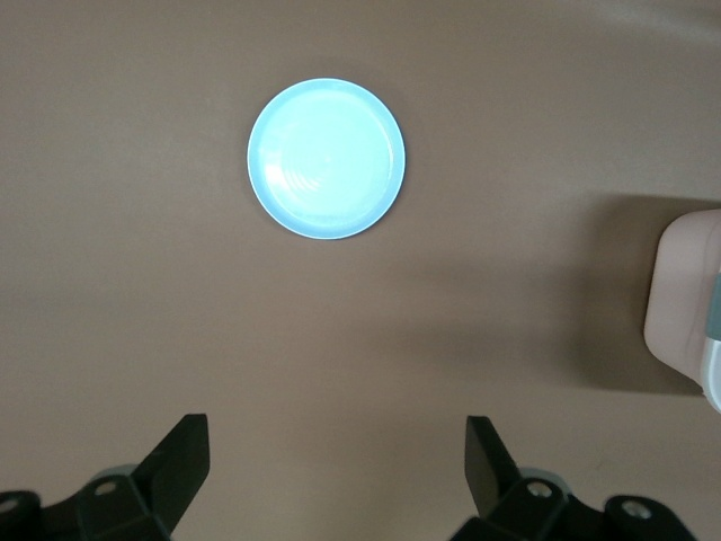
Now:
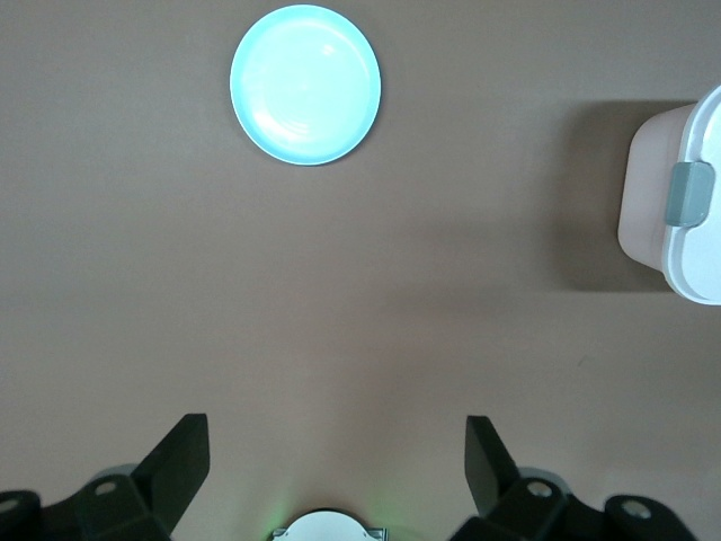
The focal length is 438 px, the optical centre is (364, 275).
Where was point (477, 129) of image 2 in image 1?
[500, 213]
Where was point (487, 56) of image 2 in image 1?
[515, 142]
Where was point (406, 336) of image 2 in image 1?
[412, 425]
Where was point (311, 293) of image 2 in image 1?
[313, 373]
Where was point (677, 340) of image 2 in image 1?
[705, 450]
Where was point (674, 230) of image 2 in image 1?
[715, 344]
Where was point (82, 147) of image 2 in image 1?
[85, 201]
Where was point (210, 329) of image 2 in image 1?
[199, 404]
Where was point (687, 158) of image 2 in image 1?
out of view
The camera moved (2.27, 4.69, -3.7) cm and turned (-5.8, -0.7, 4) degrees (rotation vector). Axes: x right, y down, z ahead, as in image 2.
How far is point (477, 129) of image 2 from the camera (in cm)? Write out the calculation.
In image 1: (500, 213)
Lens distortion: small
Without the rotation = (500, 213) rotated by (5.8, 0.7, -4) degrees = (502, 157)
Shift in y = 157 - 129 = 28 px
Pixels from centre = 157 - 275 = -118 px
Depth = (focal length * move down - pixels from centre * move ahead) / shift = (438 * 4.69 - (-118) * (-3.7)) / 28 = (2054.22 - 436.6) / 28 = 1617.62 / 28 = 57.8 cm
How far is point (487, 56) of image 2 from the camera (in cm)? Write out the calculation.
In image 1: (515, 142)
Lens distortion: small
Without the rotation = (515, 142) rotated by (5.8, 0.7, -4) degrees = (515, 80)
Shift in x = 515 - 487 = 28 px
Pixels from centre = 515 - 364 = 151 px
Depth = (focal length * move right - pixels from centre * move ahead) / shift = (438 * 2.27 - 151 * (-3.7)) / 28 = (994.26 - (-558.7)) / 28 = 1552.96 / 28 = 55.5 cm
